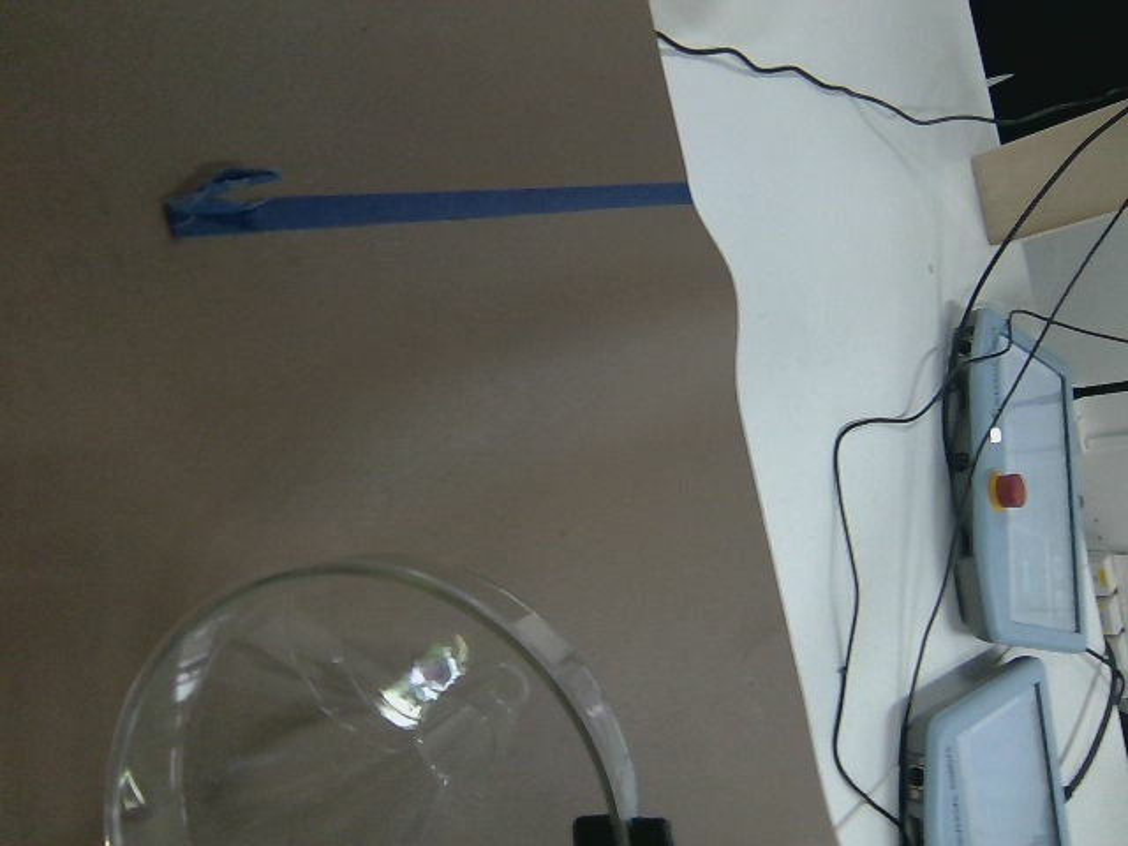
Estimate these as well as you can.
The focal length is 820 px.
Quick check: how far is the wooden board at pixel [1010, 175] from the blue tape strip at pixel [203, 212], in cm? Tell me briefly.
It's about 79.4 cm.
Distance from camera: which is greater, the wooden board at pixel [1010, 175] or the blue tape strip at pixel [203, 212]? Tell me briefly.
That would be the wooden board.
